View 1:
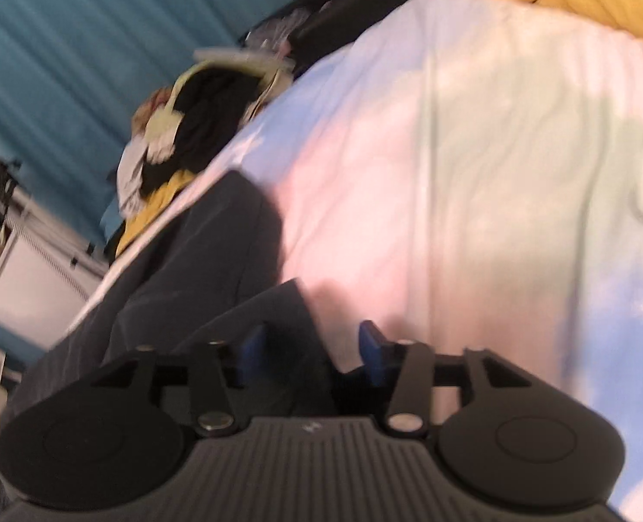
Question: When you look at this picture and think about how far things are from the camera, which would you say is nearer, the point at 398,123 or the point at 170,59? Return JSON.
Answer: {"estimate": "point at 398,123"}

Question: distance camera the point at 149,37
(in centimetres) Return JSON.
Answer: {"estimate_cm": 93.2}

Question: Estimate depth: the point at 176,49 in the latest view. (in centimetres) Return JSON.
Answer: {"estimate_cm": 102.2}

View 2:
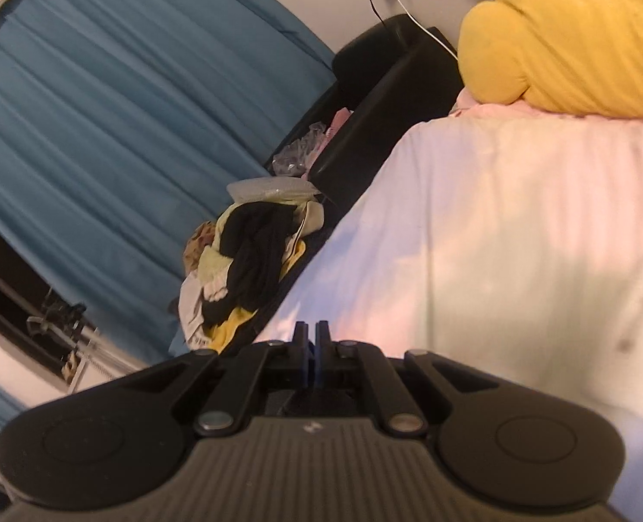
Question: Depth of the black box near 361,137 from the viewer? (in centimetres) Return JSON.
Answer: {"estimate_cm": 81.7}

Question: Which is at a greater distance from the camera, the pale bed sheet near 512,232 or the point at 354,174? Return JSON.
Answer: {"estimate": "point at 354,174"}

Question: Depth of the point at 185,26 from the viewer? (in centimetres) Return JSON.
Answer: {"estimate_cm": 107.6}

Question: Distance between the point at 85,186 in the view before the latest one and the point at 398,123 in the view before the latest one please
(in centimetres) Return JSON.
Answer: {"estimate_cm": 138.5}

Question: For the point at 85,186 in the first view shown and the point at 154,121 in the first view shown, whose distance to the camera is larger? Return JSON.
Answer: {"estimate": "point at 85,186 in the first view shown"}

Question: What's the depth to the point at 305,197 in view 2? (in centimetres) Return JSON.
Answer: {"estimate_cm": 109.1}

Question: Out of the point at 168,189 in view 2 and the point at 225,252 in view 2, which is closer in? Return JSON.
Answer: {"estimate": "point at 225,252 in view 2"}

